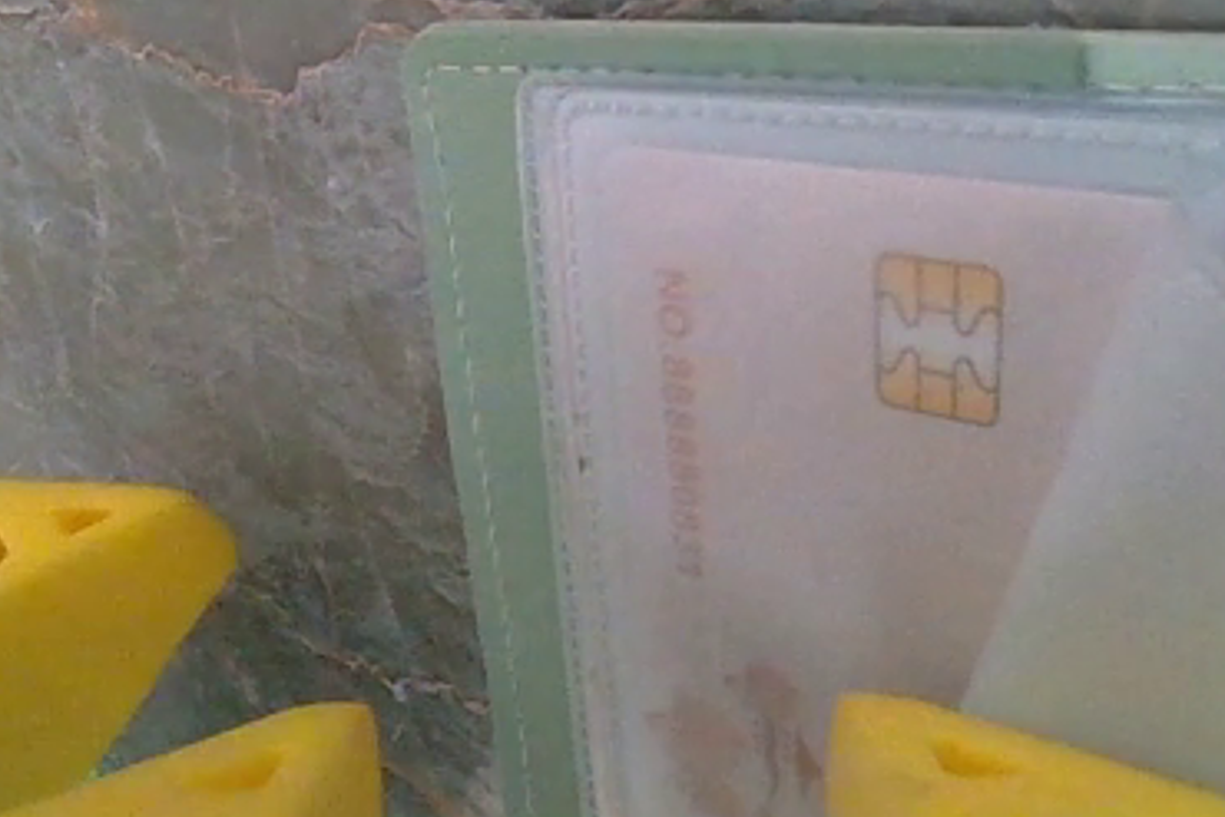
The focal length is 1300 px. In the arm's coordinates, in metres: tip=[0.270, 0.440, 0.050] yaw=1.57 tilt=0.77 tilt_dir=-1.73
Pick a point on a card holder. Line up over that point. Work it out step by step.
Card holder: pixel (789, 296)
Going straight down, the gripper lands at: (742, 648)
Gap right in the image ≈ 0.003 m
Gap up in the image ≈ 0.032 m
Image right, in the arm's axes = (cos(yaw), sin(yaw)) = (cos(1.57), sin(1.57)) = (0.001, 1.000)
Image up, in the arm's axes = (-sin(yaw), cos(yaw)) = (-1.000, 0.001)
Move = gap right × image right + gap up × image up = 0.003 × (0.001, 1.000) + 0.032 × (-1.000, 0.001) = (-0.032, 0.003) m
Target = tip + move = (0.270, 0.440) + (-0.032, 0.003) = (0.238, 0.443) m
Length of the move = √((-0.032)² + 0.003²) = 0.032 m
Lined up before the move (within 0.02 m)? 0.032 ≥ 0.02, so no
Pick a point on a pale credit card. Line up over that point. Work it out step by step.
Pale credit card: pixel (826, 368)
Going straight down, the gripper lands at: (742, 648)
Gap right in the image ≈ 0.007 m
Gap up in the image ≈ 0.027 m
Image right, in the arm's axes = (cos(yaw), sin(yaw)) = (cos(1.57), sin(1.57)) = (0.001, 1.000)
Image up, in the arm's axes = (-sin(yaw), cos(yaw)) = (-1.000, 0.001)
Move = gap right × image right + gap up × image up = 0.007 × (0.001, 1.000) + 0.027 × (-1.000, 0.001) = (-0.027, 0.007) m
Target = tip + move = (0.270, 0.440) + (-0.027, 0.007) = (0.243, 0.447) m
Length of the move = √((-0.027)² + 0.007²) = 0.028 m
Lined up before the move (within 0.02 m)? 0.028 ≥ 0.02, so no
